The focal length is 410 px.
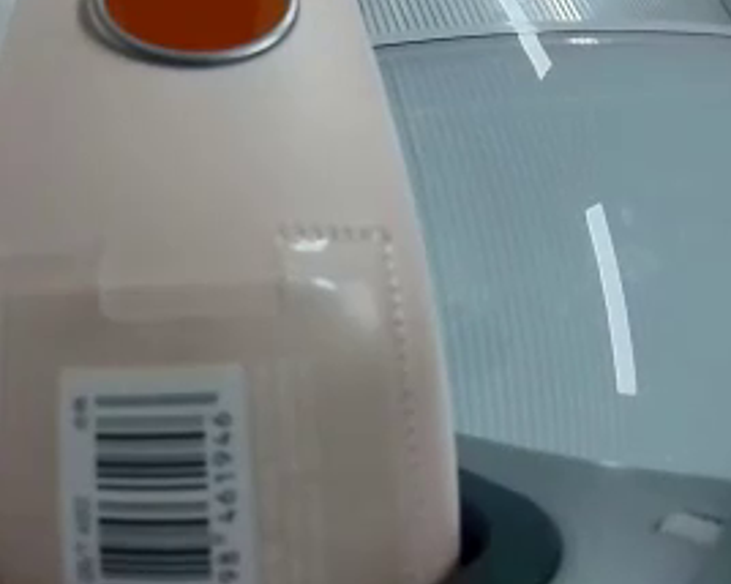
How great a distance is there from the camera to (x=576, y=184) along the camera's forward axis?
0.854m

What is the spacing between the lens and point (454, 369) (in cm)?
77.1

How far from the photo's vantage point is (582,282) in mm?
829

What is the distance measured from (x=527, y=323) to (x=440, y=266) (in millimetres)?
194

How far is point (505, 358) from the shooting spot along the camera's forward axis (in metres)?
0.789

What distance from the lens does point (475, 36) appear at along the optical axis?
34.12 inches

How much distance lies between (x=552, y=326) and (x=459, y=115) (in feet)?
1.446

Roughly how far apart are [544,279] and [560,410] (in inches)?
9.43

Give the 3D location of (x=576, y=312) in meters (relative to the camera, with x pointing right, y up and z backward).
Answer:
(0.405, -0.045, -0.820)

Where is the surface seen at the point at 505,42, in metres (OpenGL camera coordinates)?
(0.354, 0.542, -0.876)

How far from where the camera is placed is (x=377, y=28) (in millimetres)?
835

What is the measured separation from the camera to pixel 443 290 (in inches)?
30.85

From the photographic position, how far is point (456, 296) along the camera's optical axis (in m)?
0.787

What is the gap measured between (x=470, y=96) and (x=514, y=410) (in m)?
0.611
